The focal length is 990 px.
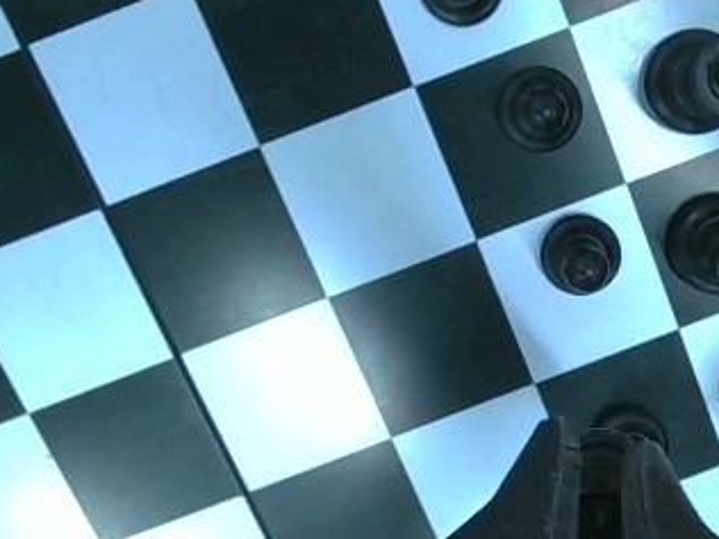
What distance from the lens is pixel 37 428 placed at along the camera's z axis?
21.6cm

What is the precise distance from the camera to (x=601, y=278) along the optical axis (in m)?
0.18

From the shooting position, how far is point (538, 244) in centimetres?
19.3

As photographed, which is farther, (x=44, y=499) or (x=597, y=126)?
(x=44, y=499)

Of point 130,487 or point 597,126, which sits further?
point 130,487

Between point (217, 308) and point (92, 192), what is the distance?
0.03 meters

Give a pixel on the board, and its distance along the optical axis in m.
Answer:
[103,314], 0.209 m

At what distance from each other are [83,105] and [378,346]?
0.231 ft

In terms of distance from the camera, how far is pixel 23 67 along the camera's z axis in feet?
0.67

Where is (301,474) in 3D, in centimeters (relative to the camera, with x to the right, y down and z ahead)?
(-1.1, 4.2, 20.9)

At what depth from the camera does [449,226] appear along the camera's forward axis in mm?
195

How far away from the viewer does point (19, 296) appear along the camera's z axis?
21.1cm

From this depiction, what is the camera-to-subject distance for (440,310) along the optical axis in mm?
198

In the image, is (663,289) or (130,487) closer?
(663,289)

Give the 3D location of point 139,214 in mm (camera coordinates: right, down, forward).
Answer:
(-40, -10, 205)

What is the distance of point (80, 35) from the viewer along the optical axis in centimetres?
20.1

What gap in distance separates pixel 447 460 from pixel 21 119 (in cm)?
10.3
